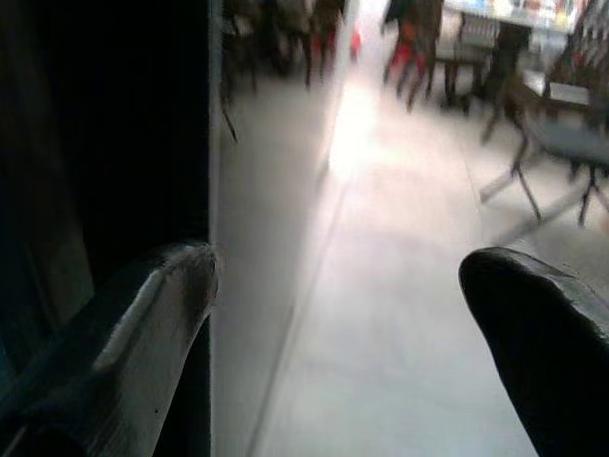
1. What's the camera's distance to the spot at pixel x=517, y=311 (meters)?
0.081 m
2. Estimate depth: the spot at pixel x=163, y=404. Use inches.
3.0 in
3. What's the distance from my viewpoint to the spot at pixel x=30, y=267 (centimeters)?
11.3 cm
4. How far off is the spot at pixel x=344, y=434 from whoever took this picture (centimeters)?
85.7 cm
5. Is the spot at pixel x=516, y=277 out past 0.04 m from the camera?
yes
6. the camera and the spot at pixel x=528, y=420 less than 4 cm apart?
no
